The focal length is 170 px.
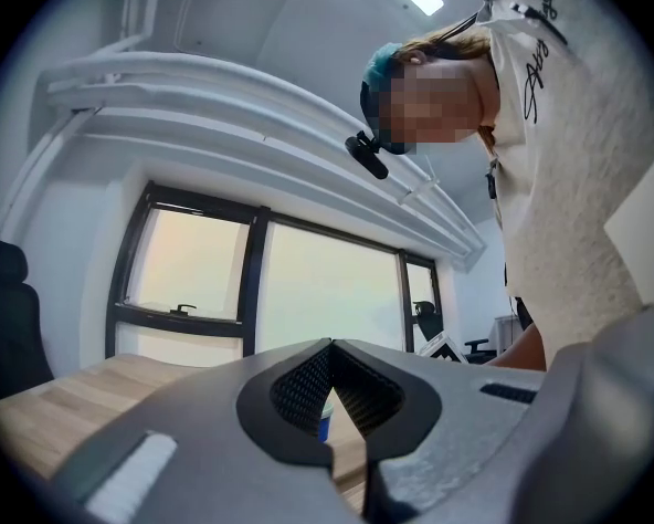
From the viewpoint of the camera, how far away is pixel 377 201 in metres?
1.534

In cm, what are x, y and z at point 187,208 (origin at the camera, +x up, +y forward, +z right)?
(37.4, 97.4, -99.9)

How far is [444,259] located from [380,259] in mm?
1386

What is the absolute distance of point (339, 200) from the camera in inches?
52.16

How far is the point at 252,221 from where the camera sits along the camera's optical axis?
119.9 cm

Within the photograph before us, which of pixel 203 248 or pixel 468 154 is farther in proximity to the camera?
pixel 468 154

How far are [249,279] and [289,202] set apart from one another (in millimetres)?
619

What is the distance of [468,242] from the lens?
7.774 ft

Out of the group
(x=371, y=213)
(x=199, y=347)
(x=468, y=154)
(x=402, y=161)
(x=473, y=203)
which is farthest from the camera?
(x=473, y=203)

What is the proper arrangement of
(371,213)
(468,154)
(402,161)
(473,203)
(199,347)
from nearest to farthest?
1. (199,347)
2. (402,161)
3. (371,213)
4. (468,154)
5. (473,203)

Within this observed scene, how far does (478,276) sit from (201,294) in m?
4.098

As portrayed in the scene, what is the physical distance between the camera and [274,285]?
48.76 inches

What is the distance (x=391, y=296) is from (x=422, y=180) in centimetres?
127.6

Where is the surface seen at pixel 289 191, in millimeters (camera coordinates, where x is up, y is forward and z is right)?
(486, 1101, -259)

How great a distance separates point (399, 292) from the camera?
195.9cm

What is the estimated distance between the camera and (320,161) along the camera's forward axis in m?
1.107

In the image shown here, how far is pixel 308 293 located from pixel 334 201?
2.524ft

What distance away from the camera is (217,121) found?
68.7 centimetres

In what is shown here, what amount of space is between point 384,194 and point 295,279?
108.8 centimetres

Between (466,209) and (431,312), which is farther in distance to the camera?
(466,209)

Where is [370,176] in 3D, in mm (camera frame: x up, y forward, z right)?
(653, 1169, 330)

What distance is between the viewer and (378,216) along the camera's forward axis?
1553mm

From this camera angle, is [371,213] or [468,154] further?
[468,154]
